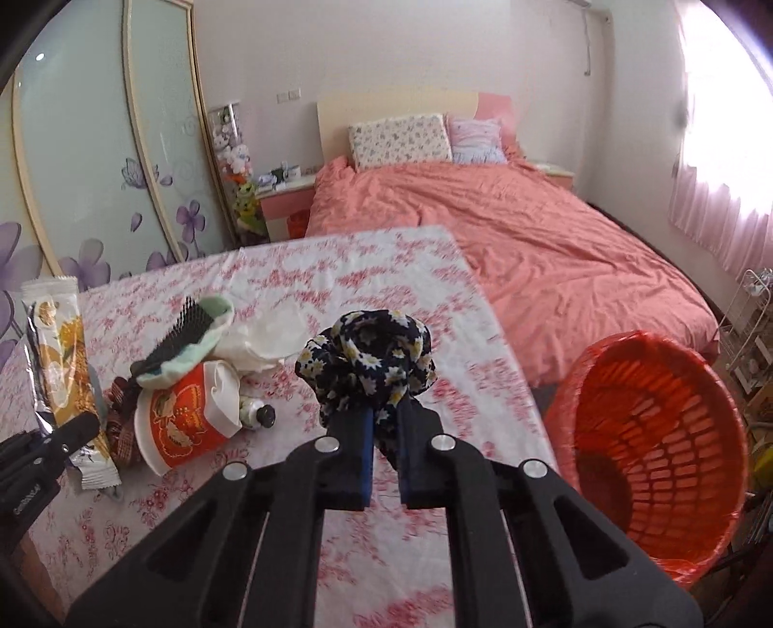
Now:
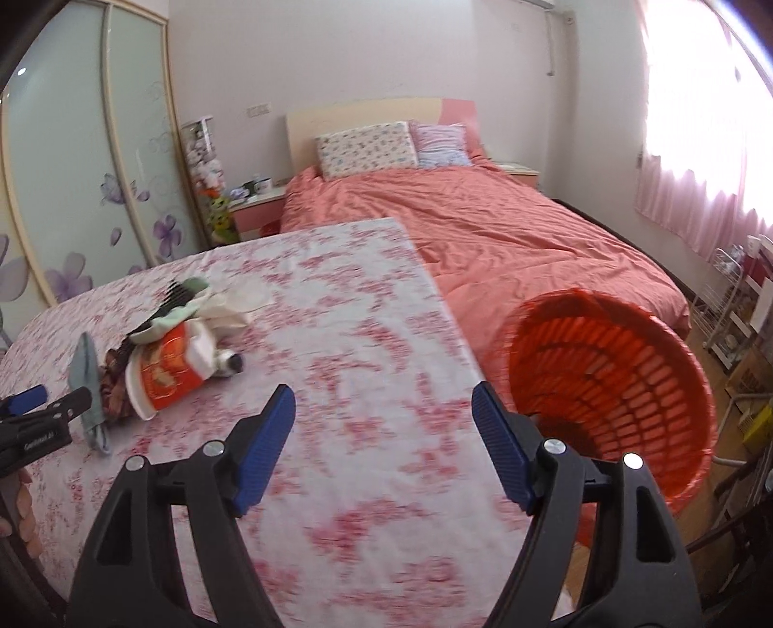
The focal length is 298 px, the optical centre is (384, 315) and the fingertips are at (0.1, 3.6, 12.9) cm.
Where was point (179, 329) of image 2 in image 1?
[195, 374]
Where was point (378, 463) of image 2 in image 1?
[437, 551]
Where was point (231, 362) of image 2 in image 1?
[259, 415]
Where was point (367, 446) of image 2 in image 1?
[425, 532]
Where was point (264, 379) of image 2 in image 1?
[299, 437]
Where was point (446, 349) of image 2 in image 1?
[514, 412]
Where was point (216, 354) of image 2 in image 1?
[241, 405]
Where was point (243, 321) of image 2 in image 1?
[274, 362]
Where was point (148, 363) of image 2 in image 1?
[159, 413]
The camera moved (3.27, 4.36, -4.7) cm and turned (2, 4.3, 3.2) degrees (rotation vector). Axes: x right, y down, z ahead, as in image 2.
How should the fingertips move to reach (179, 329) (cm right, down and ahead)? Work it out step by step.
Same point in image 1: (195, 374)
Lens distortion: too large to triangulate
Estimated depth: about 21.1 cm
Right of the camera: about -17.5 cm
Down from the camera: about 1.2 cm
From the fingertips = (right, down, depth) - fingertips = (-17.5, 1.2, 21.1) - (0.1, 3.6, 12.9) = (-17.6, -2.4, 8.2) cm
Is that point where the fingertips would close? no
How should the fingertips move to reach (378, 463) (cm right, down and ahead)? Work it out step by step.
Same point in image 1: (437, 551)
Lens distortion: too large to triangulate
Estimated depth: about 17.4 cm
Right of the camera: about -0.4 cm
Down from the camera: about 9.5 cm
From the fingertips = (right, down, depth) - fingertips = (-0.4, 9.5, 17.4) - (0.1, 3.6, 12.9) = (-0.5, 5.9, 4.5) cm
Is that point where the fingertips would close? no
